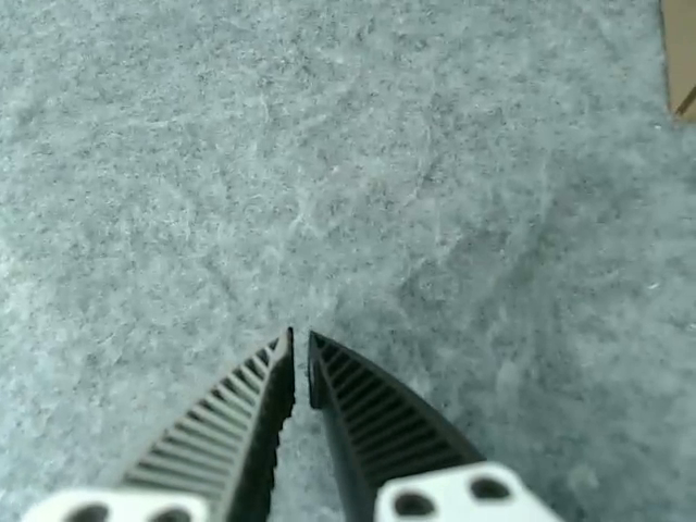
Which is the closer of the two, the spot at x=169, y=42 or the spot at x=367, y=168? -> spot at x=367, y=168
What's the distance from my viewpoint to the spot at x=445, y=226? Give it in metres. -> 0.174
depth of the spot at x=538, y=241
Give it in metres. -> 0.168
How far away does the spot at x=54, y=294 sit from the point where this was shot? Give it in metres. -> 0.184
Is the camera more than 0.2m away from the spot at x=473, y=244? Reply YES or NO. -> NO
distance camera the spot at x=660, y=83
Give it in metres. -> 0.185
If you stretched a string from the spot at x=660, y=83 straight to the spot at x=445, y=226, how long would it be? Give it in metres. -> 0.100
